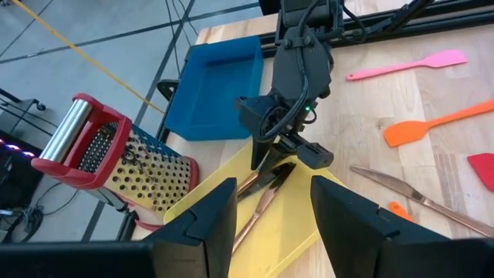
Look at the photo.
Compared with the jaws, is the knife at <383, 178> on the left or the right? Right
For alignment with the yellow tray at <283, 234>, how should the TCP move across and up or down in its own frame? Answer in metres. Right: 0.045m; down: 0.225m
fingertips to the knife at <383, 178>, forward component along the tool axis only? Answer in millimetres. 258mm
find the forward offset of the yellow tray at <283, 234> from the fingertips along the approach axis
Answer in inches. 9.2in
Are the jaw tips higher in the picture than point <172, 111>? No
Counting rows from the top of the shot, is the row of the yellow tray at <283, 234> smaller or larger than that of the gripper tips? Larger
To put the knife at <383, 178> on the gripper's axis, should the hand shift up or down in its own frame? Down
